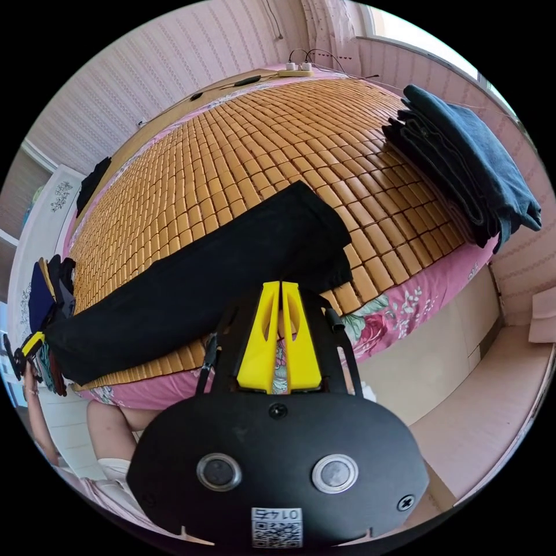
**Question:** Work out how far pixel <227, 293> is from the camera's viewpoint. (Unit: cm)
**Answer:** 19.5cm.

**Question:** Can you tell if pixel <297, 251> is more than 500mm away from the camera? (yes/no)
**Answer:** No.

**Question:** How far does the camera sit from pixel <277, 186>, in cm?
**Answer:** 22.2cm.

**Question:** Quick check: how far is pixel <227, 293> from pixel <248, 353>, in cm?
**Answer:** 13.8cm.

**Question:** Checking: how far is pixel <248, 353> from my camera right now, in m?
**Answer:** 0.069m.

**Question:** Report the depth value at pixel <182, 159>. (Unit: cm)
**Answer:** 30.8cm.

